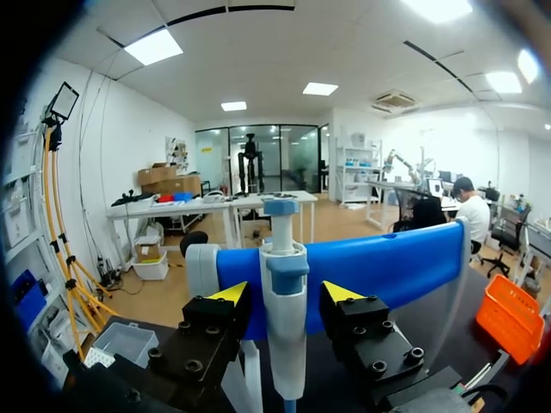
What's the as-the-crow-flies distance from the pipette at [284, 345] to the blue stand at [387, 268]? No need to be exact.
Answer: ~9 centimetres
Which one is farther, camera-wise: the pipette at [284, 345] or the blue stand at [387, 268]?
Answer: The blue stand is farther.
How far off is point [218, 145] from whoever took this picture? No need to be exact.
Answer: Roughly 530 centimetres.
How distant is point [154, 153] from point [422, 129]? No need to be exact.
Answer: About 715 centimetres.
